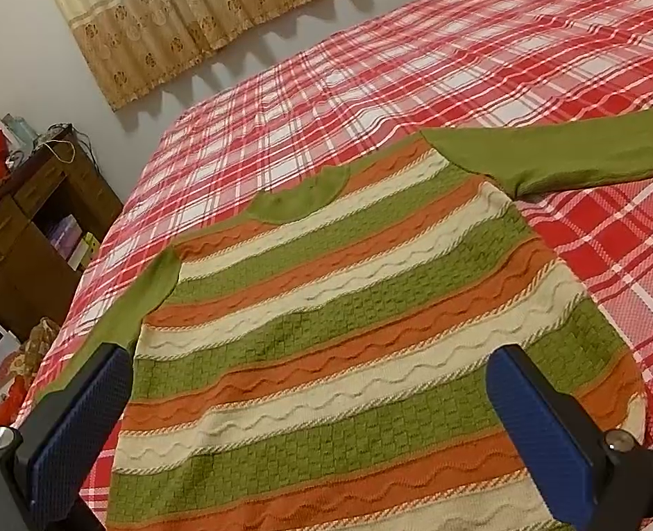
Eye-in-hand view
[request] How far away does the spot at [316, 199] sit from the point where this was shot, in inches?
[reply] About 21 inches.
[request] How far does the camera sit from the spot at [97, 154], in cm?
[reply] I'd estimate 225 centimetres.
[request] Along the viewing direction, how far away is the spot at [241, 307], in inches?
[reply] The depth is 17 inches.
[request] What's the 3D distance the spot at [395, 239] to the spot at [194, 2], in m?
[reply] Roughly 2.04 metres in a straight line.
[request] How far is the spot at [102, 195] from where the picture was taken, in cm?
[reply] 220 centimetres, roughly.
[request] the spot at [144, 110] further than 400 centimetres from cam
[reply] No.
